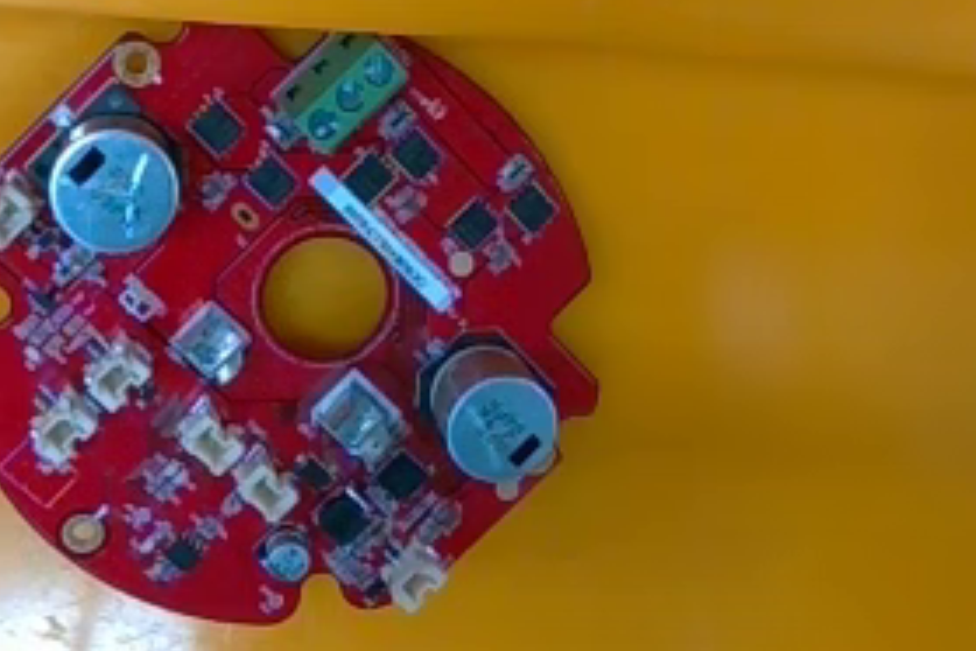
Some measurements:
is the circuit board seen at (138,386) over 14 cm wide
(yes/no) no
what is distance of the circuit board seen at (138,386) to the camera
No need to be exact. It's 20 cm away.
